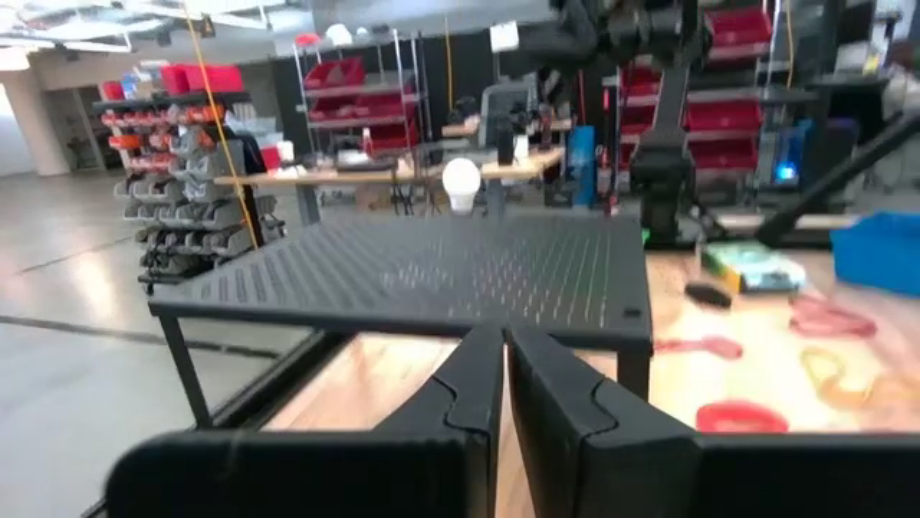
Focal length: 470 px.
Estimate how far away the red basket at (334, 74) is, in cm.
511.2
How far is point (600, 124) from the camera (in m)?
3.902
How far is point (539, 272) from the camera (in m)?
0.301
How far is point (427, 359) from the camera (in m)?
0.474
